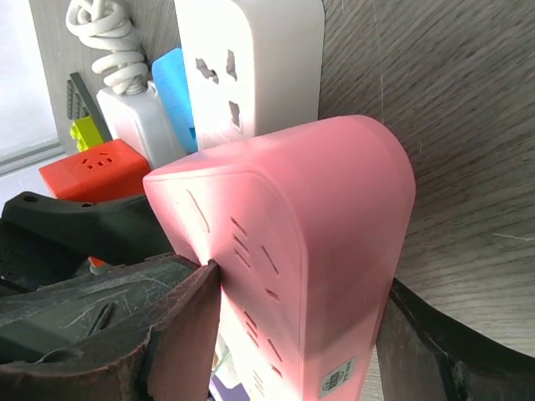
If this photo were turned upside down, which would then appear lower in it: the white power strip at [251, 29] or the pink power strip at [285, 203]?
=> The white power strip.
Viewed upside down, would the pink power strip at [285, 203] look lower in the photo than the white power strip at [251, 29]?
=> No.
